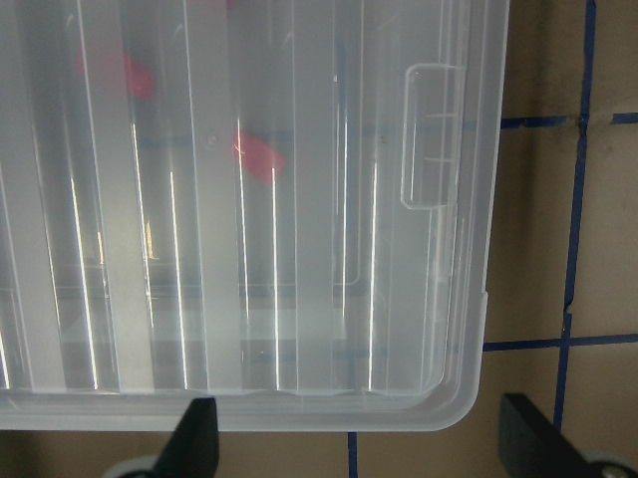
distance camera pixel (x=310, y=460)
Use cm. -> 53.5cm
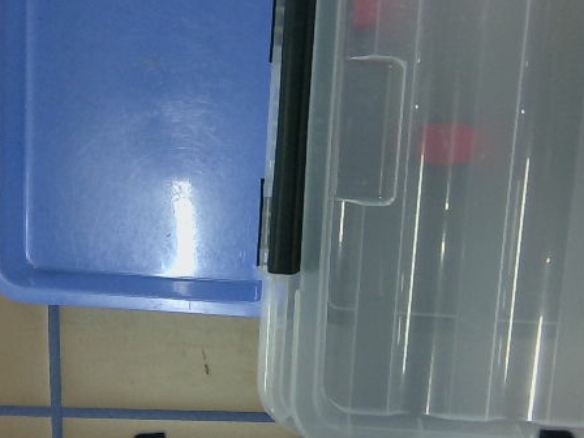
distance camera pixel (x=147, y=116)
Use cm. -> 52.1cm
